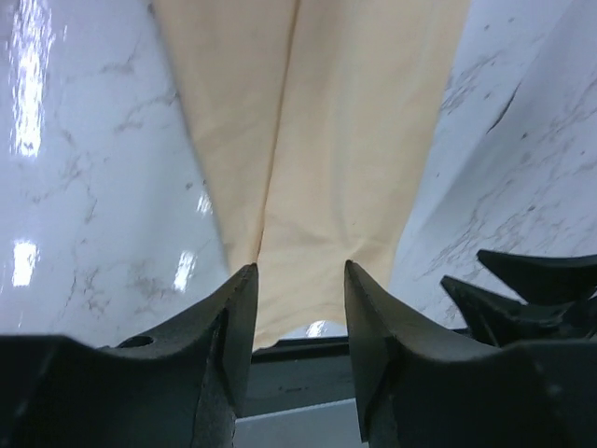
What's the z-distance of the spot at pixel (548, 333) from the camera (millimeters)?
Approximately 243 millimeters
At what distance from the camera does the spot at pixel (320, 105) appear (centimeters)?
Approximately 25.7 centimeters
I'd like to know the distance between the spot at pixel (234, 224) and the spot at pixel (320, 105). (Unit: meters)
Approximately 0.112 meters
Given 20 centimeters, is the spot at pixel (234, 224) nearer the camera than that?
No
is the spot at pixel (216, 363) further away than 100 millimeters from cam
No
